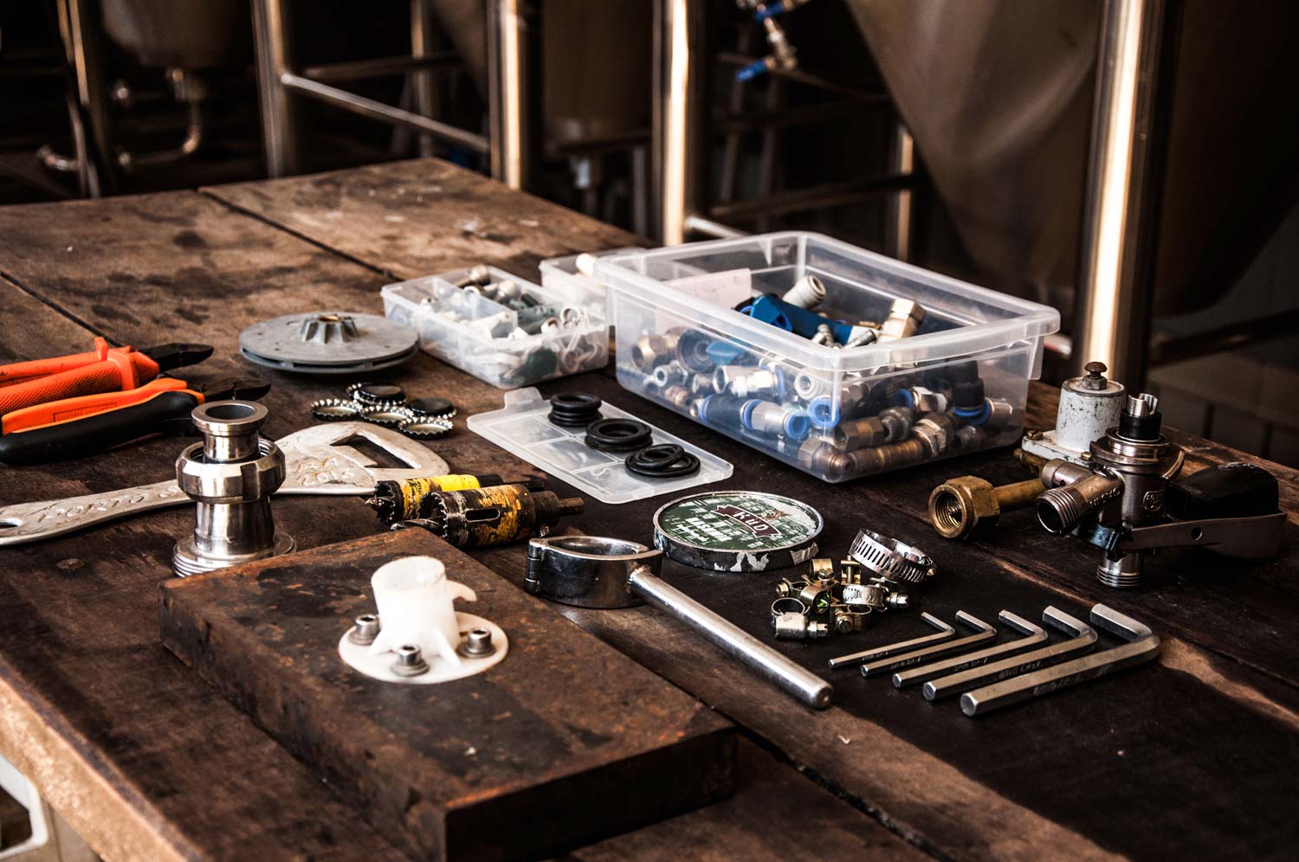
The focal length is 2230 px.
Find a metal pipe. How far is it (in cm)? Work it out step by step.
Location: (384, 113)
Edge pixels: (280, 80), (487, 147)
Span in pixels = √((487 - 280)² + (147 - 80)²) = 218 px
Real span ≈ 27.8 cm
Depth = focal length × real span / span in pixels = 2230 × 27.8 / 218 = 284.4 cm
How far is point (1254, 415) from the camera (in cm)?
262.7
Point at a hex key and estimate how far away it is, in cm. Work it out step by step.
Location: (1070, 667)
Edge pixels: (964, 711), (1153, 633)
Span in pixels = √((1153 - 964)² + (711 - 633)²) = 204 px
Real span ≈ 10.5 cm
Depth = focal length × real span / span in pixels = 2230 × 10.5 / 204 = 114.8 cm
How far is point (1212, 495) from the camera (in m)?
1.26
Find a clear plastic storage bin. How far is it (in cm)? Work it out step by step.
Location: (825, 379)
Edge pixels: (610, 317), (1028, 387)
Span in pixels = √((1028 - 610)² + (387 - 317)²) = 424 px
Real span ≈ 27.1 cm
Depth = focal length × real span / span in pixels = 2230 × 27.1 / 424 = 142.5 cm
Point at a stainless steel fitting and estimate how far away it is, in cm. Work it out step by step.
Location: (229, 490)
Edge pixels: (223, 568), (235, 402)
Span in pixels = √((235 - 223)² + (568 - 402)²) = 166 px
Real span ≈ 9.1 cm
Depth = focal length × real span / span in pixels = 2230 × 9.1 / 166 = 122.2 cm
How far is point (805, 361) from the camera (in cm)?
135.7
